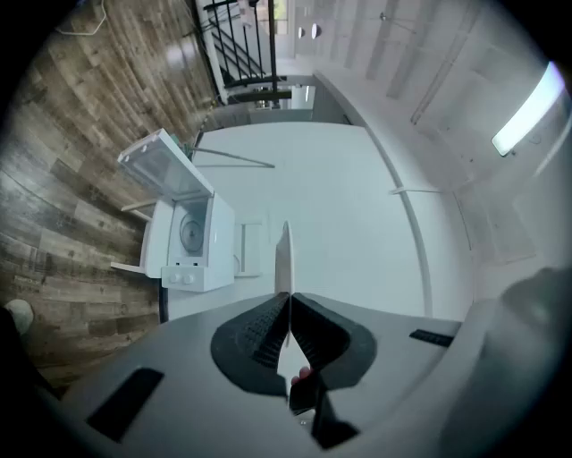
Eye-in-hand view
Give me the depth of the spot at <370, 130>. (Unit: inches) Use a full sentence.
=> The spot at <370, 130> appears at a camera distance of 49.9 inches.
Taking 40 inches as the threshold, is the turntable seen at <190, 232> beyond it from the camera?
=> no
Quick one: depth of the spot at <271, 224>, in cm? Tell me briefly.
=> The spot at <271, 224> sits 90.0 centimeters from the camera.
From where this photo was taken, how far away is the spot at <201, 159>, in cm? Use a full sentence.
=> In camera coordinates, the spot at <201, 159> has a depth of 110.3 centimeters.
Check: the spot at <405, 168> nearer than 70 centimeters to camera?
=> no
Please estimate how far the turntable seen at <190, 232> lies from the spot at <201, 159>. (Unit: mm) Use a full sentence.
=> The spot at <201, 159> lies at a distance from the turntable seen at <190, 232> of about 882 millimeters.
